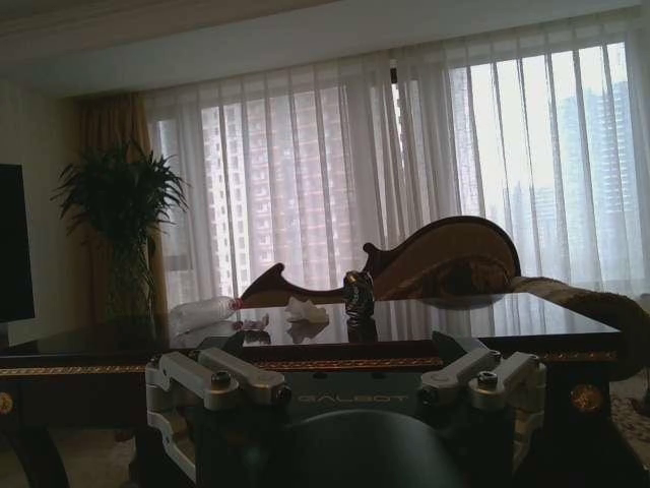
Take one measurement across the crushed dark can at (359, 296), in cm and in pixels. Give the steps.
Physical size ≈ 5.8 cm
Edge pixels: (344, 296), (373, 296)
Apparent size = 373 - 344 = 29 px
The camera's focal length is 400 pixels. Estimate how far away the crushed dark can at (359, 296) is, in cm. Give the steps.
Distance = focal length * physical size / apparent size = 400 * 5.8 / 29 = 80.0 cm
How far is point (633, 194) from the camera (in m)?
2.554
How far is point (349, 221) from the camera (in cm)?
288.6
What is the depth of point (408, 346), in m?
0.612
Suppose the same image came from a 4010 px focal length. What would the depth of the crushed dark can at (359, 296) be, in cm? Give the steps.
Distance = focal length * physical size / apparent size = 4010 * 5.8 / 29 = 802.0 cm
